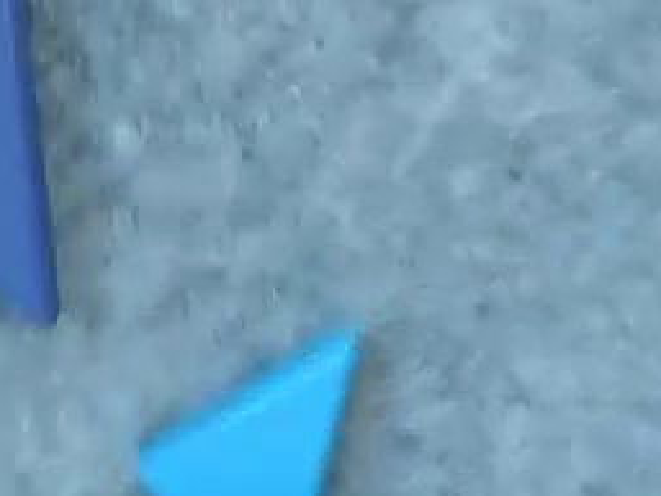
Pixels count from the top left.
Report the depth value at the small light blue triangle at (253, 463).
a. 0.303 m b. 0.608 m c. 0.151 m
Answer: c.
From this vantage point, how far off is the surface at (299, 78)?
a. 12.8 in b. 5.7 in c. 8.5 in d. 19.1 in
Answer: b.
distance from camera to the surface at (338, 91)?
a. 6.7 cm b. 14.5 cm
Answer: b.
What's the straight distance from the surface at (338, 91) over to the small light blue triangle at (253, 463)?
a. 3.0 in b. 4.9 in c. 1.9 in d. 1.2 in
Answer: c.
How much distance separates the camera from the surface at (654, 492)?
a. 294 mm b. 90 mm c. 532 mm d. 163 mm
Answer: d.
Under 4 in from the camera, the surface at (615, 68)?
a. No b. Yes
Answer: a.
